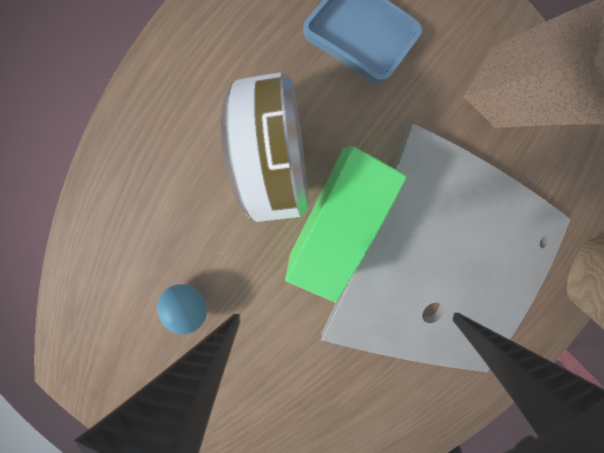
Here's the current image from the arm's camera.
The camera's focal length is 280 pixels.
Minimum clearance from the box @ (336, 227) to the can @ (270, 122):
0.7 cm
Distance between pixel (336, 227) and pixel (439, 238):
9.7 cm
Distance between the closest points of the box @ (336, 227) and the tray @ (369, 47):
5.5 cm
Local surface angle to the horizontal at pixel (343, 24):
0°
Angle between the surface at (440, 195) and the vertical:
90°
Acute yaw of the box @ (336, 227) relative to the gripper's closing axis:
66°
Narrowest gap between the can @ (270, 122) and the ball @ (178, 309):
9.1 cm
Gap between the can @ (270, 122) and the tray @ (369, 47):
4.5 cm
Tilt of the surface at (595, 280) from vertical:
4°
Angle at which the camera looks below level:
75°
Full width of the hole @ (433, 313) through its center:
2.1 cm
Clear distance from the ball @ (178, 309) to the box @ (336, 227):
8.0 cm
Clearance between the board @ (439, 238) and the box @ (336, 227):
0.4 cm
